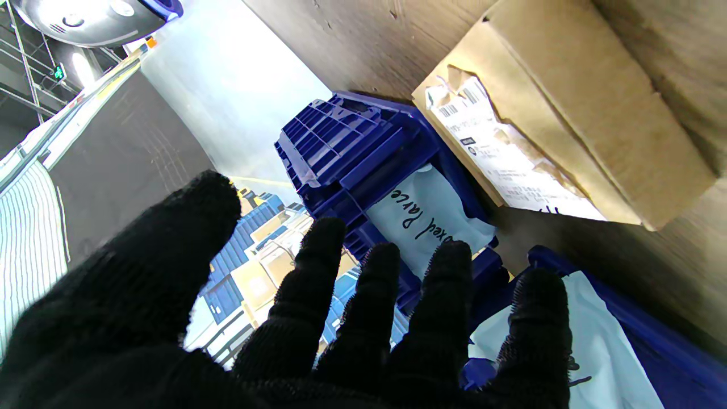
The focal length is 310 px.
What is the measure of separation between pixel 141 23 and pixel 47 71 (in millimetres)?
6549

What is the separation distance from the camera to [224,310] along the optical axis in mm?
553

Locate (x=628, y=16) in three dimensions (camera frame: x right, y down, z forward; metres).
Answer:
(0.095, -0.065, 0.103)

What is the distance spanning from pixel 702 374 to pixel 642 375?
1.10 inches

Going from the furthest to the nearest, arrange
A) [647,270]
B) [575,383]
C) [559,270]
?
[559,270] > [575,383] > [647,270]

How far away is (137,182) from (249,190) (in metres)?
0.33

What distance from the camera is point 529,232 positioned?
289mm

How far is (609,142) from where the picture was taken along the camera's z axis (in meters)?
0.11

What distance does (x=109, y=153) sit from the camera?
82.9 cm

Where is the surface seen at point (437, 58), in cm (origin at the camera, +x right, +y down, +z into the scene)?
(6.3, -10.7, 21.9)

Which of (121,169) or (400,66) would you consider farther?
(121,169)

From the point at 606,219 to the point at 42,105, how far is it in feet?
20.56

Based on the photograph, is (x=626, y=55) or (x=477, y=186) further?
(x=477, y=186)

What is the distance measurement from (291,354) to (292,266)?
18.84 inches

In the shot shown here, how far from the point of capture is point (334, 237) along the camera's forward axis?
0.14 meters

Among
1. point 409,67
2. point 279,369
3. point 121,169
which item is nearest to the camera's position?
point 279,369

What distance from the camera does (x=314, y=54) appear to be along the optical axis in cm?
52.5

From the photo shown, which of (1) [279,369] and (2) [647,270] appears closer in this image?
(1) [279,369]

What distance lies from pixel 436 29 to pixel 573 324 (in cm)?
22.4

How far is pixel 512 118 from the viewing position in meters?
0.14

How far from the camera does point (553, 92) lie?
0.11 m

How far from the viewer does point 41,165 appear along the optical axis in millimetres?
875

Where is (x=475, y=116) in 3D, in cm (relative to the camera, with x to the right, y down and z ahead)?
(6.7, -4.9, 16.4)
